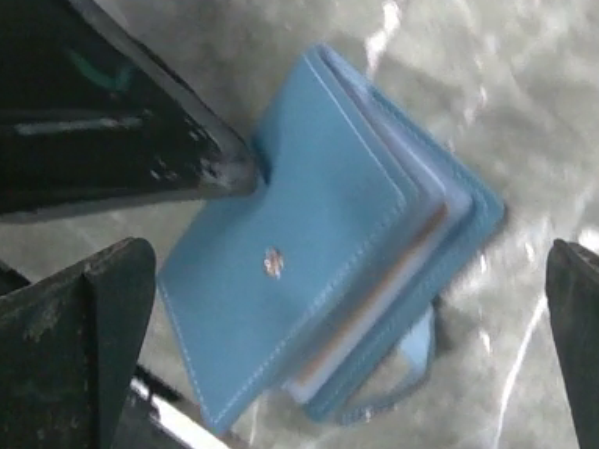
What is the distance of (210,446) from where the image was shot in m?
0.280

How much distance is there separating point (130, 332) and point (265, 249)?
0.072m

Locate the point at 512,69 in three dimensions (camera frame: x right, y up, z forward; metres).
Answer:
(0.062, 0.045, 0.190)

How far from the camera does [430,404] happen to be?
22.7 centimetres

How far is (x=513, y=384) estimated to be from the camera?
21.0 centimetres

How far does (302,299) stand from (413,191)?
47mm

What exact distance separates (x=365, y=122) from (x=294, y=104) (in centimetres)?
2.8

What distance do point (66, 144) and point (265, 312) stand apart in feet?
0.243

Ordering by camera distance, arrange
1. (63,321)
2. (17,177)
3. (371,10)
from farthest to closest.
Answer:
(371,10) > (17,177) > (63,321)

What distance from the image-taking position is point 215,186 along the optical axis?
20.8 centimetres

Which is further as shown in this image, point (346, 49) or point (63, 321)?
point (346, 49)

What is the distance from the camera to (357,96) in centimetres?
20.2

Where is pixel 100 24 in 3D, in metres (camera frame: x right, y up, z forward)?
(-0.051, 0.051, 0.177)

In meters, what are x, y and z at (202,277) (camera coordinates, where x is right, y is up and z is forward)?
(-0.032, -0.017, 0.232)

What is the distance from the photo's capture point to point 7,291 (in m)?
0.324

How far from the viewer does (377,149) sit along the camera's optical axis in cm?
18.8

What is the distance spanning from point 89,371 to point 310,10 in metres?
0.139

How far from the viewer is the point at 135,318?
0.498ft

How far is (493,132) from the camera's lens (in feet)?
0.646

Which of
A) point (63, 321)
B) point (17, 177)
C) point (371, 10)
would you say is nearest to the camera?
point (63, 321)

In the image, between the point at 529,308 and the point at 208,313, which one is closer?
the point at 529,308

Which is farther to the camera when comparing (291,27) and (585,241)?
(291,27)

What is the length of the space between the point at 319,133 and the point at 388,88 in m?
0.028
